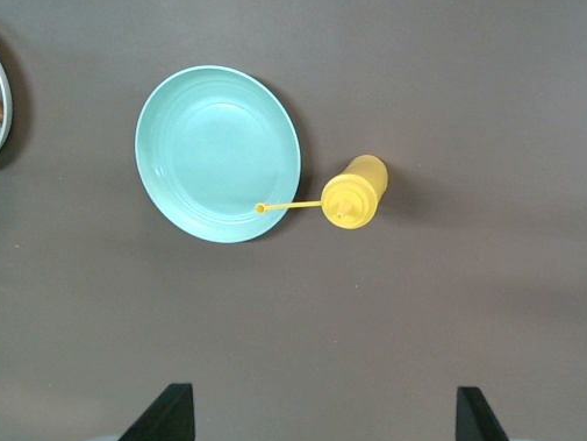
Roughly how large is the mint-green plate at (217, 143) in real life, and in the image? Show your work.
Real size: about 19.7 cm
Edges: (211, 66), (224, 241)
Size in pixels = sqrt((224 - 211)^2 + (241 - 66)^2) = 175 px
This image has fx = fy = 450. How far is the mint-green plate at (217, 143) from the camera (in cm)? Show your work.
Distance from the camera = focal length * real size / size in pixels = 450 * 19.7 / 175 = 50.7 cm
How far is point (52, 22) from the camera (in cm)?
51.9
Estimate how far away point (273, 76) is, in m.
0.497
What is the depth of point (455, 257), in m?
0.521
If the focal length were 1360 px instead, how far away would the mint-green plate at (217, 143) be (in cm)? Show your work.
Distance from the camera = focal length * real size / size in pixels = 1360 * 19.7 / 175 = 153.1 cm
